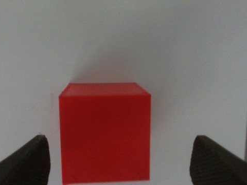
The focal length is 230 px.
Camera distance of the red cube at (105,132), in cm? 12.1 centimetres or so.
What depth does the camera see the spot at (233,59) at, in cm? Its depth is about 17.4 centimetres.
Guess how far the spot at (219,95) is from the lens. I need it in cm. It's 17.7 centimetres away.
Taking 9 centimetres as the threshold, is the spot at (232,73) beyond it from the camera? yes
